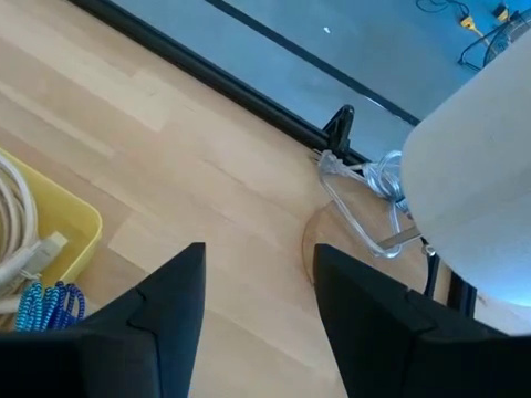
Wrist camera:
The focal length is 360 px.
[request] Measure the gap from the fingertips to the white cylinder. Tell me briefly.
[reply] 16 cm, roughly.
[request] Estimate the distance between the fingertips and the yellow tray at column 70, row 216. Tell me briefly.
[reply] That's about 25 cm.
